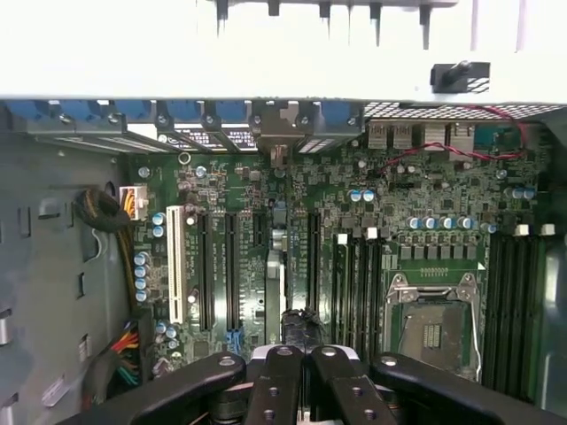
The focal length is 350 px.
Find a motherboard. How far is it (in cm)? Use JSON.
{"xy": [368, 238], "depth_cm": 25.0}
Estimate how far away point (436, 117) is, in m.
0.221
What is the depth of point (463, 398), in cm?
8.2
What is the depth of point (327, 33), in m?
0.271
